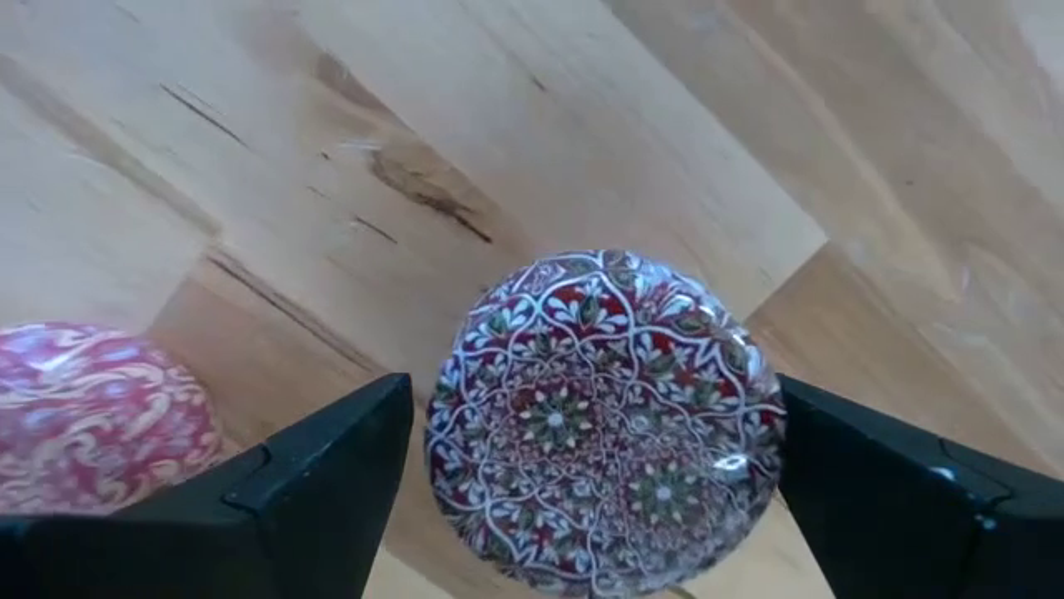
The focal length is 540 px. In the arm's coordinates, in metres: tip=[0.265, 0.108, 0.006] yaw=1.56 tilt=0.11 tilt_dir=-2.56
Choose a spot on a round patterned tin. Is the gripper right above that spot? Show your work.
Round patterned tin: at (607, 423)
Where the gripper would land: (594, 392)
Error right in the picture ≈ 0.002 m
Error up in the picture ≈ 0.005 m, ignoring height (the point only appears below the landing spot because of the viewpoint)
Picture right, in the arm's axes = (cos(yaw), sin(yaw)) = (cos(1.56), sin(1.56)) = (0.011, 1.000)
Picture up, in the arm's axes = (-sin(yaw), cos(yaw)) = (-1.000, 0.011)
Move = error right * picture right + error up * picture up = 0.002 * (0.011, 1.000) + 0.005 * (-1.000, 0.011) = (-0.005, 0.002) m
New position = tip + move = (0.265, 0.108) + (-0.005, 0.002) = (0.260, 0.110) m
Distance to move = sqrt((-0.005)^2 + 0.002^2) = 0.005 m
Lined up (within 0.02 m)? 0.005 < 0.02, so yes
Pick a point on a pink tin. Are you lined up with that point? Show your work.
Pink tin: at (92, 415)
Where the gripper would land: (594, 392)
Error right in the picture ≈ -0.090 m
Error up in the picture ≈ 0.001 m
Picture right, in the arm's axes = (cos(yaw), sin(yaw)) = (cos(1.56), sin(1.56)) = (0.011, 1.000)
Picture up, in the arm's axes = (-sin(yaw), cos(yaw)) = (-1.000, 0.011)
Move = error right * picture right + error up * picture up = -0.090 * (0.011, 1.000) + 0.001 * (-1.000, 0.011) = (-0.002, -0.090) m
New position = tip + move = (0.265, 0.108) + (-0.002, -0.090) = (0.263, 0.018) m
Distance to move = sqrt((-0.002)^2 + (-0.090)^2) = 0.090 m
Lined up (within 0.02 m)? 0.090 >= 0.02, so no
